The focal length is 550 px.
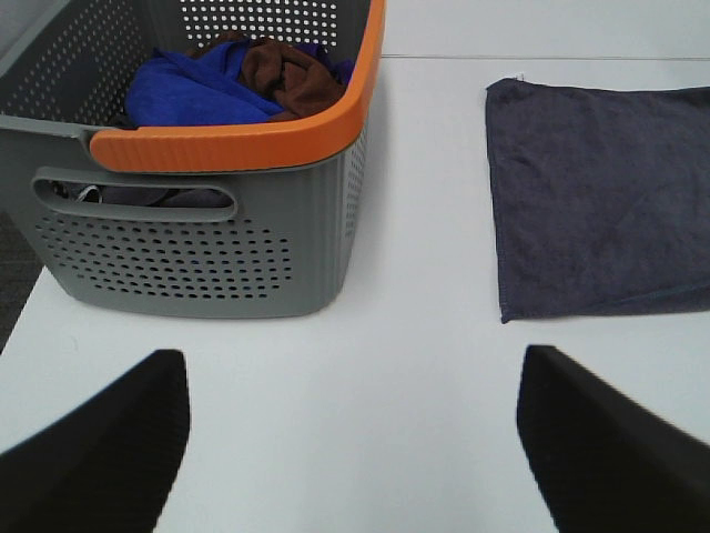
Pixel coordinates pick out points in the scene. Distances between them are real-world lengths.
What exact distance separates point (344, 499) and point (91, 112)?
39.7 cm

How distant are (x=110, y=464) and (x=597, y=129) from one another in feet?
2.042

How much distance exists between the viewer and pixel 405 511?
0.341 metres

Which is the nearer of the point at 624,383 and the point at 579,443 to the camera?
the point at 579,443

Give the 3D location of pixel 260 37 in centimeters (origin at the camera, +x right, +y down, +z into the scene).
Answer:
(-10.4, -23.0, 61.8)

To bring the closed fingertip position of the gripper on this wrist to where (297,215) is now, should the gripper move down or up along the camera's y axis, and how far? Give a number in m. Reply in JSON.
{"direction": "up", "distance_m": 0.048}

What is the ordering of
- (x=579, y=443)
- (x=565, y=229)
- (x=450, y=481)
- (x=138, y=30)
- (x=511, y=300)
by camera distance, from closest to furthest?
(x=579, y=443)
(x=450, y=481)
(x=511, y=300)
(x=565, y=229)
(x=138, y=30)

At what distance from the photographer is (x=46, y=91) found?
43.5cm

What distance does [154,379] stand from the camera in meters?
0.100

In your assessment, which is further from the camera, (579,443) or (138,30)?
(138,30)

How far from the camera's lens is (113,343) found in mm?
420

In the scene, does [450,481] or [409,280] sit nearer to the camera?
[450,481]

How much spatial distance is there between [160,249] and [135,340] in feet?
0.333

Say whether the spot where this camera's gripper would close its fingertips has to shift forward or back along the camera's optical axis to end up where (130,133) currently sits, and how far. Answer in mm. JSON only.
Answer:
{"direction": "forward", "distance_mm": 160}

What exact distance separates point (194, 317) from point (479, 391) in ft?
0.732

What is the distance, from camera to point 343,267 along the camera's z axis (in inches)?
17.19

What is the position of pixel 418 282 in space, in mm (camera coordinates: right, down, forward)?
(56, 34, 461)

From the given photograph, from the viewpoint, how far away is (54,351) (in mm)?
415

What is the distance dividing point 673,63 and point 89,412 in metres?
0.804

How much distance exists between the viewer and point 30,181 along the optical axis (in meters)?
0.321

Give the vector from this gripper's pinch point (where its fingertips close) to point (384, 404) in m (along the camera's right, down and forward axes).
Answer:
(0.022, 0.083, 0.267)

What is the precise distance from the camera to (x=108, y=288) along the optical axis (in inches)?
16.03

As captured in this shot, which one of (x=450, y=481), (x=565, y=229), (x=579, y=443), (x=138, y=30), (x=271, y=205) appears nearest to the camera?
(x=579, y=443)

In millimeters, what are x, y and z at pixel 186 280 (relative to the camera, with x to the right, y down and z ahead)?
(-118, 27, 389)

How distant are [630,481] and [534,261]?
413 mm

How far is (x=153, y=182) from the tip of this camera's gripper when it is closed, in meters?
0.222

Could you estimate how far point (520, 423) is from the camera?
12.1 centimetres
